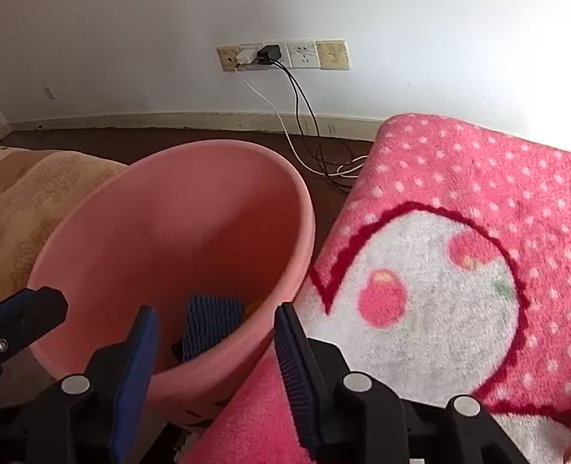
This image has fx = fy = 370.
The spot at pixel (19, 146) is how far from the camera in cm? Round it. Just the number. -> 204
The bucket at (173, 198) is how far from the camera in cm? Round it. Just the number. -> 33
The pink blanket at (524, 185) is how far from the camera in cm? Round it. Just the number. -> 22
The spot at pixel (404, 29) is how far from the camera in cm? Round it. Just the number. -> 79
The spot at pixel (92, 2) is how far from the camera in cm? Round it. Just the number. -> 109
